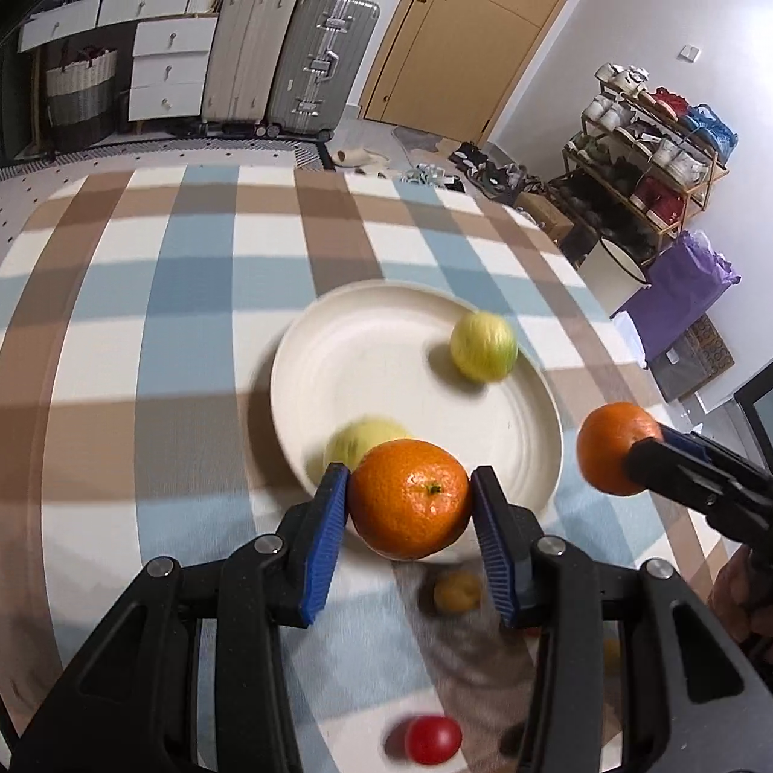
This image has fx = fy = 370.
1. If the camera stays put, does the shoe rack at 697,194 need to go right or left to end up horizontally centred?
Left.
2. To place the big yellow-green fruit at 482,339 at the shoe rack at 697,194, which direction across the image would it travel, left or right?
Right.
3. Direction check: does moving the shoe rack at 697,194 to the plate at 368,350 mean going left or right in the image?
Left.
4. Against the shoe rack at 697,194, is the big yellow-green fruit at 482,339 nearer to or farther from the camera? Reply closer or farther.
Closer.
